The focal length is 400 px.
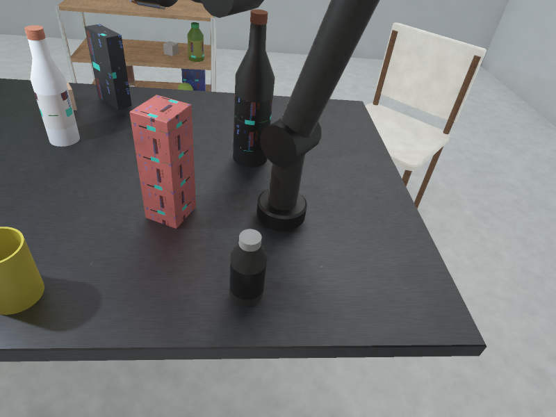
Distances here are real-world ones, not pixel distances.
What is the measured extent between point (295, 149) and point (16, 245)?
41.3 cm

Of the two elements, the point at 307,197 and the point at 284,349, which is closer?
the point at 284,349

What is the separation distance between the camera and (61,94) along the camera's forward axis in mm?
795

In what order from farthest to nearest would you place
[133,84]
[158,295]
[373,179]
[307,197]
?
[133,84] > [373,179] > [307,197] > [158,295]

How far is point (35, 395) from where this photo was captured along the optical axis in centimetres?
126.0

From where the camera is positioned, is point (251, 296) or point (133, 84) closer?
point (251, 296)

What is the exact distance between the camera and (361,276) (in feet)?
2.16

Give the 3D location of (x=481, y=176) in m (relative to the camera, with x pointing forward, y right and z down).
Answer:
(2.497, 1.264, -0.200)

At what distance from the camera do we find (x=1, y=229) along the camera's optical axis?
0.53m

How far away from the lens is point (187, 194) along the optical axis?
2.290 ft

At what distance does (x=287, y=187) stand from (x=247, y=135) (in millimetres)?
192

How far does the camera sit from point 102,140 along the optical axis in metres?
0.89

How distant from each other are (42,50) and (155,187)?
1.179 ft

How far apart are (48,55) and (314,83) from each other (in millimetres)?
539

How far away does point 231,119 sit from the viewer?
101.8 centimetres

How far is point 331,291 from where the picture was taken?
62.8cm

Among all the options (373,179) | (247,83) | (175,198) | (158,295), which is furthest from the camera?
(373,179)

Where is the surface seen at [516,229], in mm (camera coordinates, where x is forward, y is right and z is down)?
(2127, 1261, 112)

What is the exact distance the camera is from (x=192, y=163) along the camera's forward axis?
68.0cm

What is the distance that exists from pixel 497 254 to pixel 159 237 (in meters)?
1.81

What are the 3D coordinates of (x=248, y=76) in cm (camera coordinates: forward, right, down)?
(74.2, -5.4, -24.4)

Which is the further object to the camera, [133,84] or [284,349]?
[133,84]

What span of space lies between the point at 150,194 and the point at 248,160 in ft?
0.81
